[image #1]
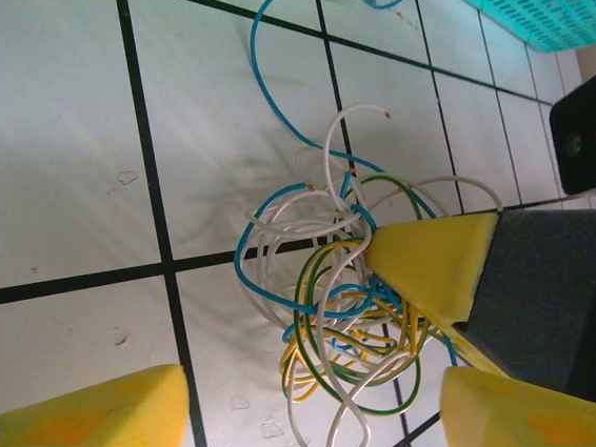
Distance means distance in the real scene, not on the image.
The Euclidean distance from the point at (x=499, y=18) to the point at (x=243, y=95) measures 11.5 in.
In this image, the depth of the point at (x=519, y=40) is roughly 15.8 in.
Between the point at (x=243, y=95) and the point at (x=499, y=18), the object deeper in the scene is the point at (x=499, y=18).
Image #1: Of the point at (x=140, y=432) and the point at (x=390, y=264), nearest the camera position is the point at (x=140, y=432).
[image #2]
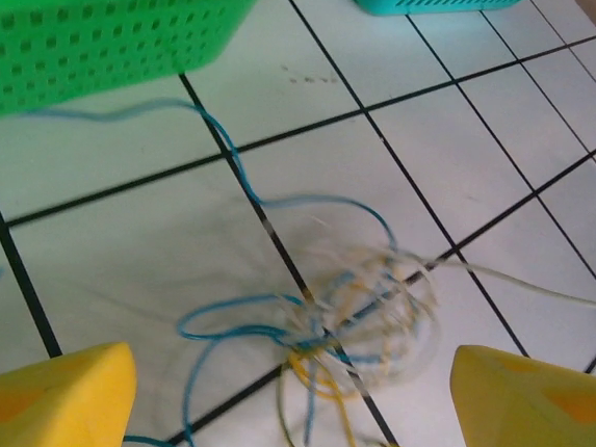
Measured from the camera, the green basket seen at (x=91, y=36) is 5.3 in away.
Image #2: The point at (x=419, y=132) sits 10.6 in from the camera.
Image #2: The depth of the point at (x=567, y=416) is 2.5 in.
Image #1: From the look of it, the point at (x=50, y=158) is 4.7 in from the camera.
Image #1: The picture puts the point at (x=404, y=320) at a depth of 5.6 in.
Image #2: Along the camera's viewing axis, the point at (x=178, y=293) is 6.6 in out.
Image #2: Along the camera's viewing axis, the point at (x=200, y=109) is 8.1 in out.
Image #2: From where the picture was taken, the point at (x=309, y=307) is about 7.5 in away.
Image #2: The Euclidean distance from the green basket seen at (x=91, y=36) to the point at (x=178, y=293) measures 3.9 in.
